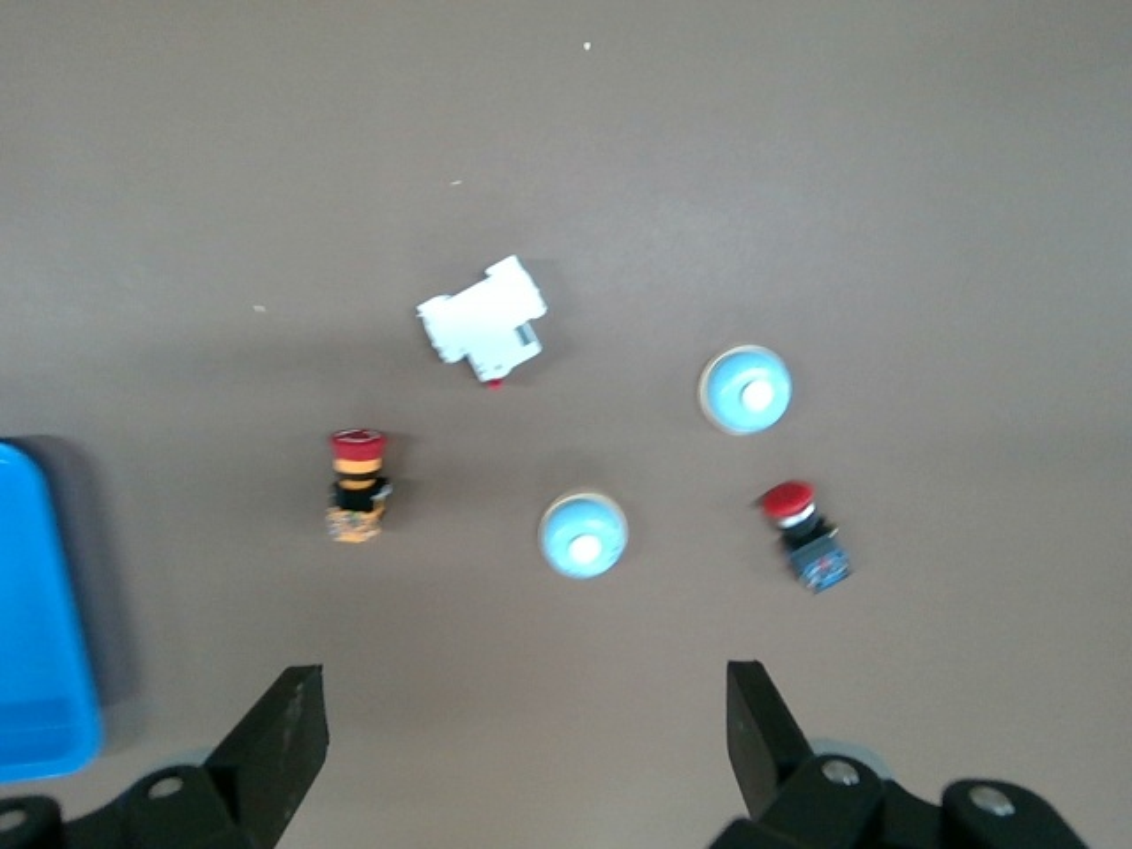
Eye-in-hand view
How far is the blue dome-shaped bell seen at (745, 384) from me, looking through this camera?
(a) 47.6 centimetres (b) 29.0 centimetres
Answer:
(a) 47.6 centimetres
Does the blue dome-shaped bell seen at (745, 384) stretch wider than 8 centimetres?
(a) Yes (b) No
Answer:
(b) No
